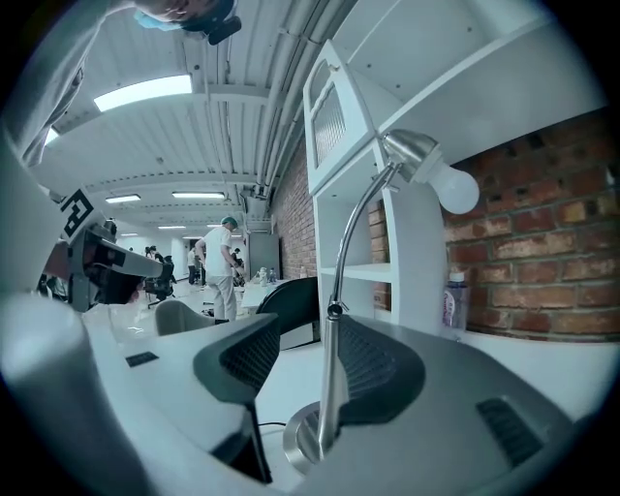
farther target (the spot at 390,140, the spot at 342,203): The spot at 342,203.
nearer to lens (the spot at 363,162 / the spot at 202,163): The spot at 363,162.
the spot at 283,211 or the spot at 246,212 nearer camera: The spot at 283,211.
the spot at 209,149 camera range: 6 ft.
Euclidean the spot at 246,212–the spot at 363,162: 12 ft.
